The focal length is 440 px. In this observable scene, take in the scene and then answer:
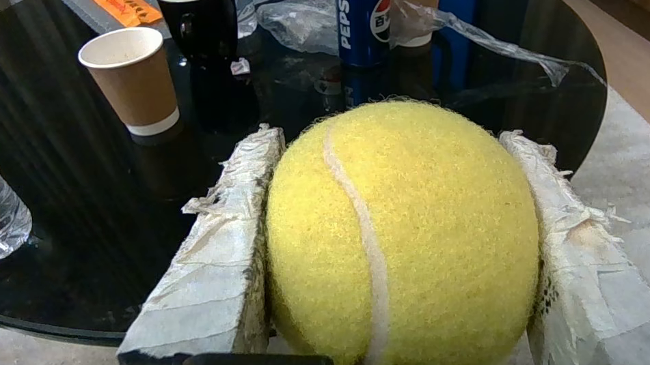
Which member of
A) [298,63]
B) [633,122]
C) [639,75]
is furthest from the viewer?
[639,75]

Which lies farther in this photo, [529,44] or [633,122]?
[633,122]

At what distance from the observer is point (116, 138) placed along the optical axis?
1.637ft

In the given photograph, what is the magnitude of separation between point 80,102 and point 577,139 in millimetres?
576

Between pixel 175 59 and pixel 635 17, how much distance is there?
5.223 ft

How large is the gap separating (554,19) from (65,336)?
69.0 cm

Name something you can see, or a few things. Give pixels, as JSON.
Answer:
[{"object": "tennis ball", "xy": [402, 244]}]

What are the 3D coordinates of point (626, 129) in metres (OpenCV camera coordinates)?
(0.765, -0.133, 1.060)

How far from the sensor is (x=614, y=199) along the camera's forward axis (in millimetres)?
910

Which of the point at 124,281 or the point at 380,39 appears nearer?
the point at 124,281

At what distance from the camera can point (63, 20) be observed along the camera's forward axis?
73.0 centimetres

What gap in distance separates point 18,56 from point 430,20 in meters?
0.587

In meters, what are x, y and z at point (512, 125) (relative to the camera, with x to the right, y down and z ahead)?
(0.202, -0.062, 0.460)

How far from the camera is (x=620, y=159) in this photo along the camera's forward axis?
990 millimetres

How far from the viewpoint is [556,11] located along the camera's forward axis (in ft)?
2.062

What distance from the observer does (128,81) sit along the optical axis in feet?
1.447

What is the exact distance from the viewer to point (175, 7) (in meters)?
0.512

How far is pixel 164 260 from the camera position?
1.228ft
